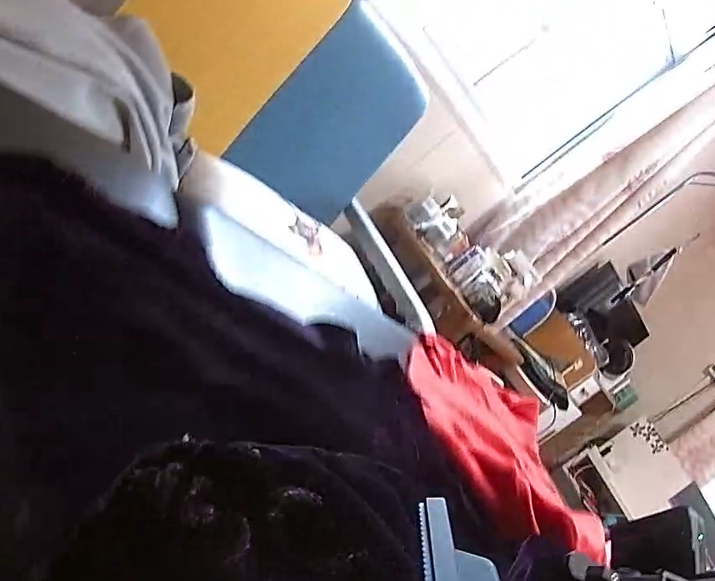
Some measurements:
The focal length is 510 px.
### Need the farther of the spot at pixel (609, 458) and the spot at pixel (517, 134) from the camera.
spot at pixel (609, 458)

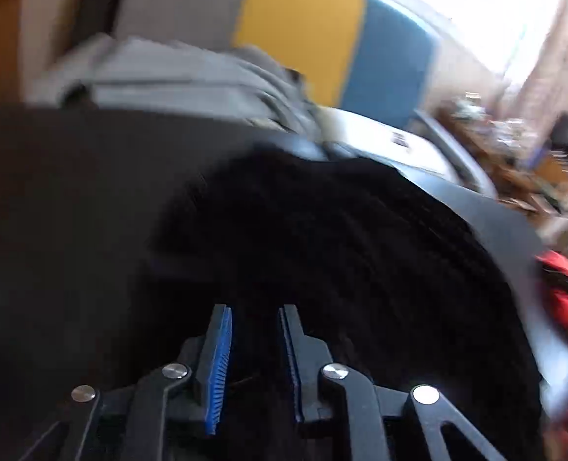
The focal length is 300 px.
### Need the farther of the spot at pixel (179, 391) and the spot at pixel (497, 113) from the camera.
spot at pixel (497, 113)

